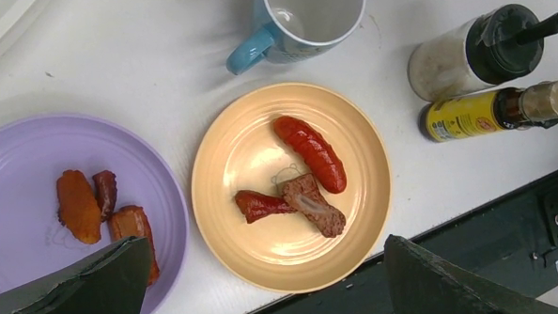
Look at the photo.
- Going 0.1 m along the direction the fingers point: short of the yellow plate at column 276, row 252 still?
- Yep
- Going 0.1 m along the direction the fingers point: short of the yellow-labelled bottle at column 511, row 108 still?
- Yep
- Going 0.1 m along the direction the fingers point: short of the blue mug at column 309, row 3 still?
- Yep
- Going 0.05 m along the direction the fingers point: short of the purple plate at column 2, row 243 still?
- Yep
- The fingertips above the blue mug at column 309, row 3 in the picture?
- Nope
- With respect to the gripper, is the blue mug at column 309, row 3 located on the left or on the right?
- Right
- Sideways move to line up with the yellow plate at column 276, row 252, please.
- Right by 0.008 m
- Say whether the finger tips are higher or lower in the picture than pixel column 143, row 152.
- Lower
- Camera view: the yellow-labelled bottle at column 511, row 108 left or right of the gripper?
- Right
